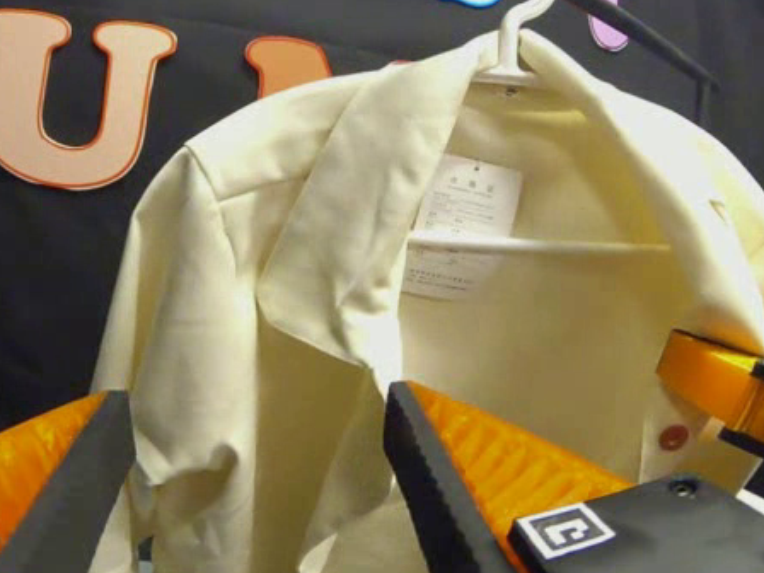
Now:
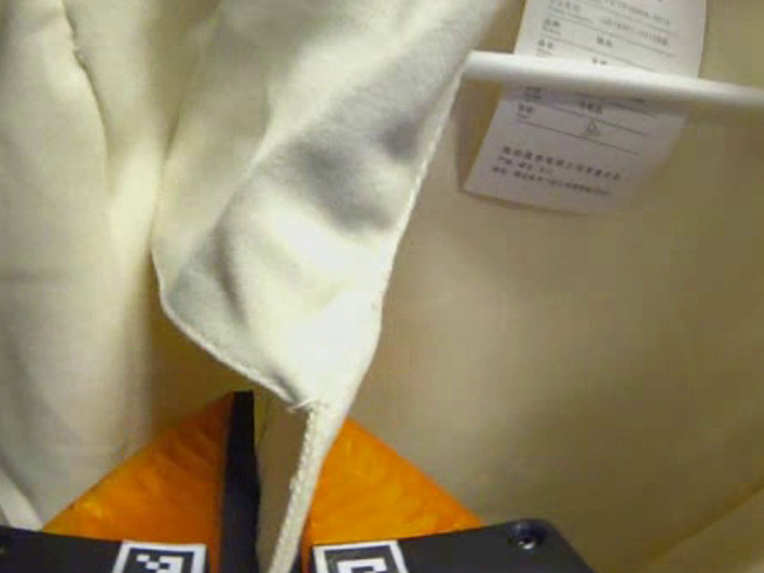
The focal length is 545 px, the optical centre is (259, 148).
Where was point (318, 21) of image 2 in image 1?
[341, 238]
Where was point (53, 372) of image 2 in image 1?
[199, 395]
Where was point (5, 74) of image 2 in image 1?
[192, 236]
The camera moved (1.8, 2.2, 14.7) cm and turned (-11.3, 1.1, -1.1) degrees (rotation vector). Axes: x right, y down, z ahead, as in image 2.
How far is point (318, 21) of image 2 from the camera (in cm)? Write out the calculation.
In image 1: (341, 238)
Lens distortion: too large to triangulate
Estimated depth ≈ 9.9 cm
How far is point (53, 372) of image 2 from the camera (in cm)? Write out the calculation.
In image 1: (199, 395)
Lens distortion: too large to triangulate
Estimated depth ≈ 13.1 cm
